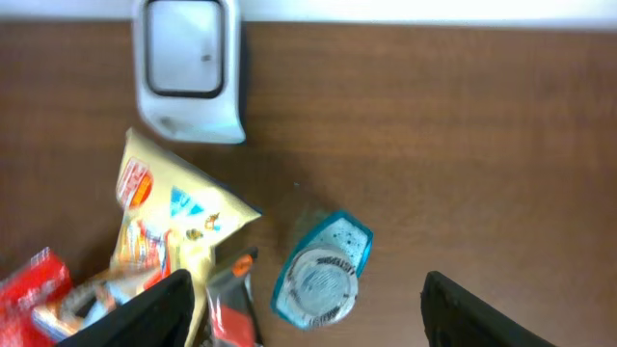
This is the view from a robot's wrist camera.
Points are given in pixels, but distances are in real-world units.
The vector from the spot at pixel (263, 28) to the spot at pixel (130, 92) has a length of 16.4 centimeters.
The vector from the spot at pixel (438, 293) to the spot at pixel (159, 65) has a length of 27.7 centimeters.
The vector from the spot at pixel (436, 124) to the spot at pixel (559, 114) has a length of 12.4 centimeters.
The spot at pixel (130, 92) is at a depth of 34.6 centimeters.
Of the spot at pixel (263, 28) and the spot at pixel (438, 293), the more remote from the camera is the spot at pixel (263, 28).
